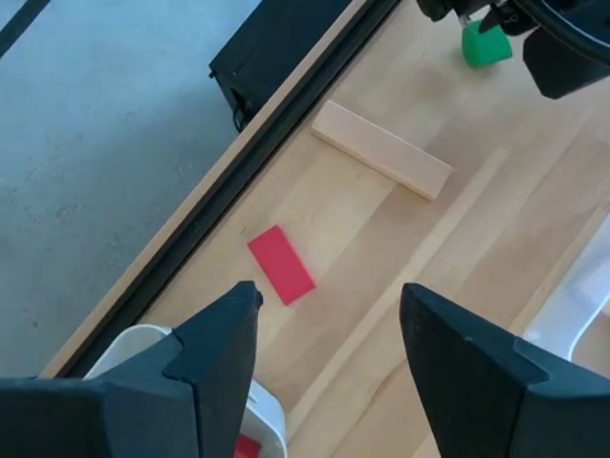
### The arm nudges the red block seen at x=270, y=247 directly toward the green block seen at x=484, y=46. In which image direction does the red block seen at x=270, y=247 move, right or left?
right

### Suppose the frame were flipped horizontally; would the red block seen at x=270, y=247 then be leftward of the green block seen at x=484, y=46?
no

